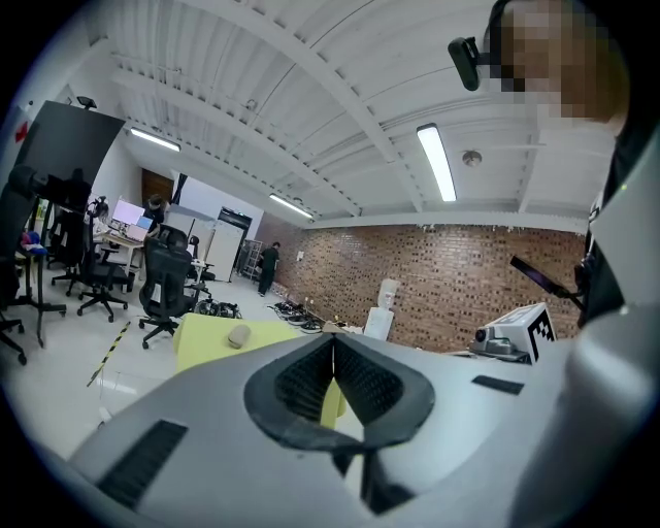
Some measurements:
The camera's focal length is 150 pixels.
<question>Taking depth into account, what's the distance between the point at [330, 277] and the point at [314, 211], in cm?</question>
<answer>225.6cm.</answer>
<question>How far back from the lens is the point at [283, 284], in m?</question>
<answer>5.249m.</answer>
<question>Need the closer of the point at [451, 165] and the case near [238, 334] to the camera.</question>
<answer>The case near [238, 334].</answer>
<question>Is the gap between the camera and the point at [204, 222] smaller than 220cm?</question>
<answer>No.</answer>
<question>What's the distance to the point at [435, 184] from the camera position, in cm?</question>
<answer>201.4cm.</answer>
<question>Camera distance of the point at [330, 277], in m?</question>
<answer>3.789m.</answer>
